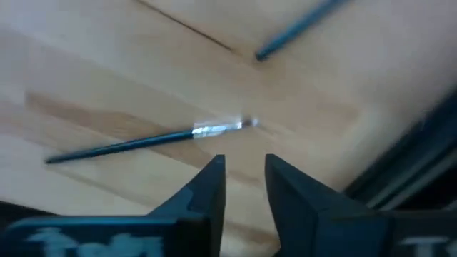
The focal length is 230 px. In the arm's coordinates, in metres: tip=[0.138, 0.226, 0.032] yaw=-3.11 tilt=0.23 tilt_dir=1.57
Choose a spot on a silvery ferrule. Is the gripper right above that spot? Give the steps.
Silvery ferrule: pixel (217, 128)
Spot straight below the gripper: (244, 114)
Offset right in the picture ~ -0.017 m
Offset up in the picture ~ -0.010 m
Picture right, in the arm's axes = (cos(yaw), sin(yaw)) = (cos(-3.11), sin(-3.11)) = (-1.000, -0.032)
Picture up, in the arm's axes = (-sin(yaw), cos(yaw)) = (0.032, -1.000)
Move = offset right * picture right + offset up * picture up = -0.017 * (-1.000, -0.032) + (-0.010) * (0.032, -1.000) = (0.017, 0.011) m
Target = tip + move = (0.138, 0.226) + (0.017, 0.011) = (0.155, 0.237) m
Distance to move = sqrt(0.017**2 + 0.011**2) = 0.02025 m
Lined up (within 0.02 m)? 0.02025 >= 0.02, so no
